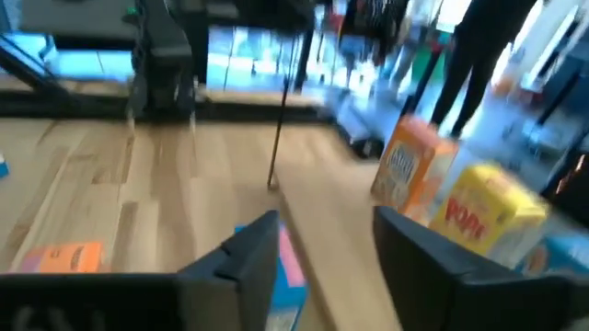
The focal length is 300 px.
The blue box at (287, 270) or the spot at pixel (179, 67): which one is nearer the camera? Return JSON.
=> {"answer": "blue box at (287, 270)"}
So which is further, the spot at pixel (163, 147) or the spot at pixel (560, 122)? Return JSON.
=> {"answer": "spot at pixel (560, 122)"}
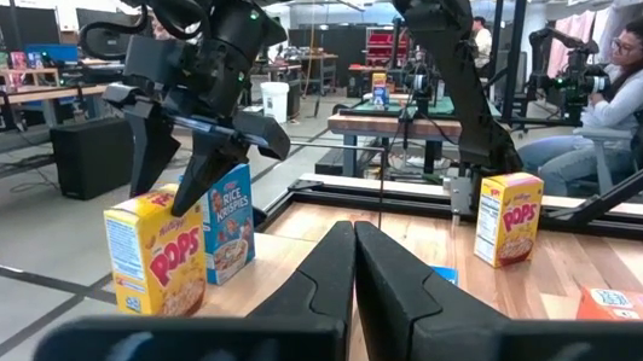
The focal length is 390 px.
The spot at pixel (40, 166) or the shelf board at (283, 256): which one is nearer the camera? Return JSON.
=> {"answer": "shelf board at (283, 256)"}
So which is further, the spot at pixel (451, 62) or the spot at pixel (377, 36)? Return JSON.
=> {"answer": "spot at pixel (377, 36)"}
